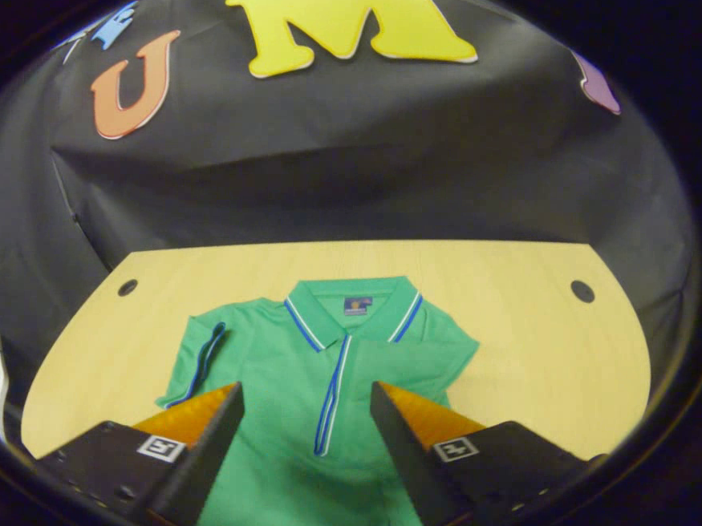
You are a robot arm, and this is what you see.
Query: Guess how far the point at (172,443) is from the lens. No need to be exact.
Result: 5 cm
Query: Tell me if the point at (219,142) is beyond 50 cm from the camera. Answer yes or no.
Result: no
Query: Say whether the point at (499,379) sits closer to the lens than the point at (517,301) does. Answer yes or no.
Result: yes
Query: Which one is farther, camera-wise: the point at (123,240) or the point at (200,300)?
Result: the point at (123,240)
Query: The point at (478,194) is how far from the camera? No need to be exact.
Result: 39 cm
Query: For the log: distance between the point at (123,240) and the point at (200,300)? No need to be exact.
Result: 52 cm
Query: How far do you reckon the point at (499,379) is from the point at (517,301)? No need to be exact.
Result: 14 cm
